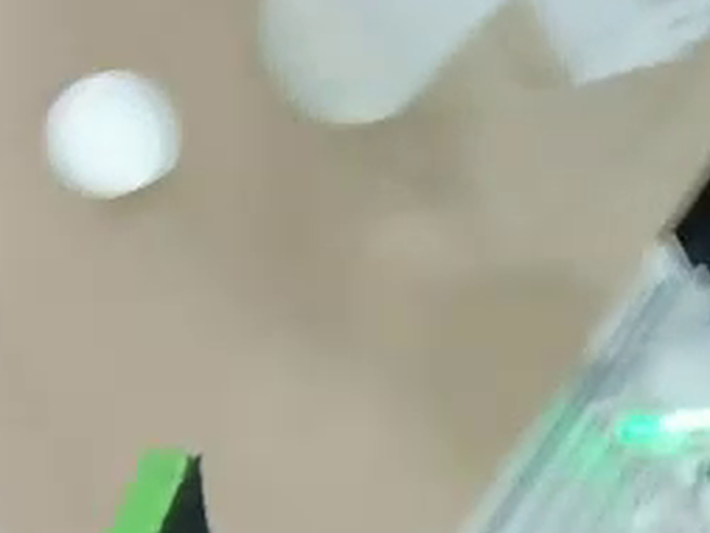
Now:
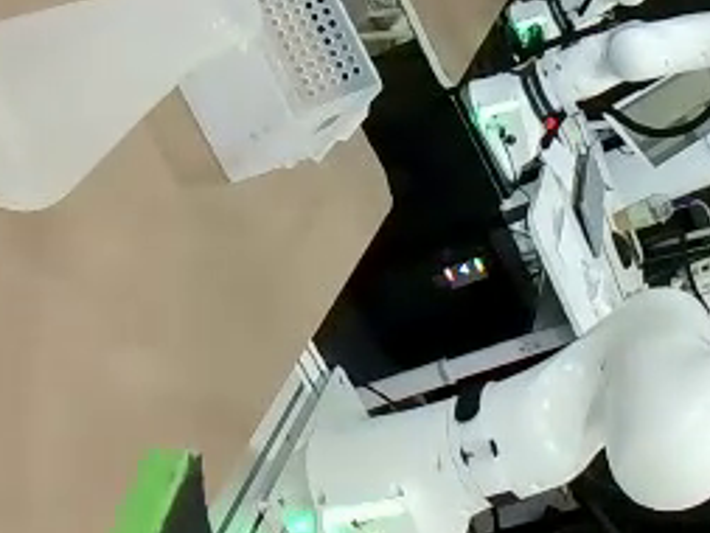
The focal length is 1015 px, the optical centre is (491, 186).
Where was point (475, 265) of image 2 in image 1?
out of view
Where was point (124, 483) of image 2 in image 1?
[451, 389]
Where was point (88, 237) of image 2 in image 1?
[428, 144]
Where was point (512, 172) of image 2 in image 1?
out of view
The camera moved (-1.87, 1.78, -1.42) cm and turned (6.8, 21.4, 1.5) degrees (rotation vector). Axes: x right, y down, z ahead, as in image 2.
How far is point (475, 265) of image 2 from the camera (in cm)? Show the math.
Match in image 1: out of view, so can't triangulate
Depth by eye ≈ 291.3 cm
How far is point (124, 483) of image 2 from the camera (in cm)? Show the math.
Match in image 1: (451, 389)
Lens distortion: too large to triangulate
Depth by eye ≈ 49.9 cm
